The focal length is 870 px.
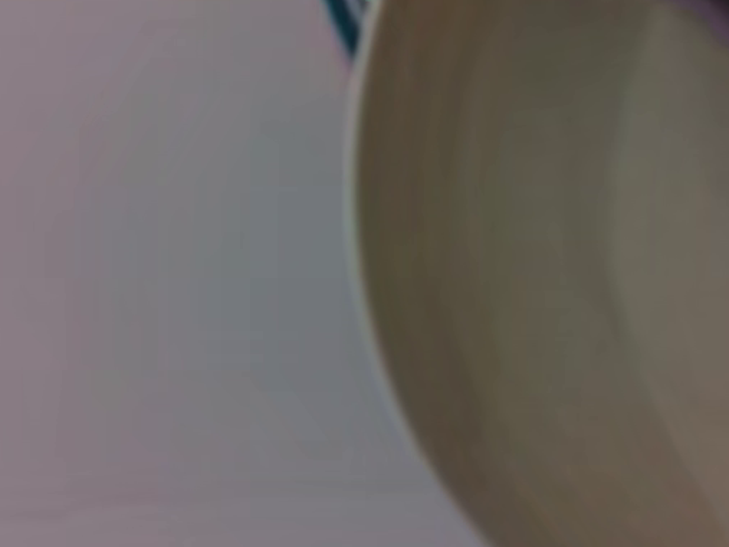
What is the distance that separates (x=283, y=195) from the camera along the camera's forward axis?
332 mm

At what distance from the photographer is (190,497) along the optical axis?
1.057ft

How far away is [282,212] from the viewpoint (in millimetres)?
332

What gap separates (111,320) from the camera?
32.8 centimetres

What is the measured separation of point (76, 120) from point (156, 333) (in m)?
0.086

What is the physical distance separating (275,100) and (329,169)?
3.3cm

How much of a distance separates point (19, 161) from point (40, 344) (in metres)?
0.069

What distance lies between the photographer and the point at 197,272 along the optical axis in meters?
0.331

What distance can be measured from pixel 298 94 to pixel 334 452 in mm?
136

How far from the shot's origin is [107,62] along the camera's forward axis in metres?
0.328

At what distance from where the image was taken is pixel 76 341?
0.326m

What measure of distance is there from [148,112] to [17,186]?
56 millimetres

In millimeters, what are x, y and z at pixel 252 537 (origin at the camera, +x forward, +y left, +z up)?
(321, 41, -96)

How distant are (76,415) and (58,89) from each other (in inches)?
4.81

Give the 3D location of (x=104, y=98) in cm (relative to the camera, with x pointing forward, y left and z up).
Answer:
(32.8, 9.8, 6.6)

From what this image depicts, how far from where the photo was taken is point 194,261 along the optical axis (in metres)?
0.331

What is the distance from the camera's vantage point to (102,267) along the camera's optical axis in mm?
329

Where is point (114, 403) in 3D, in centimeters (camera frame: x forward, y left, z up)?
(32.5, 9.3, -4.9)
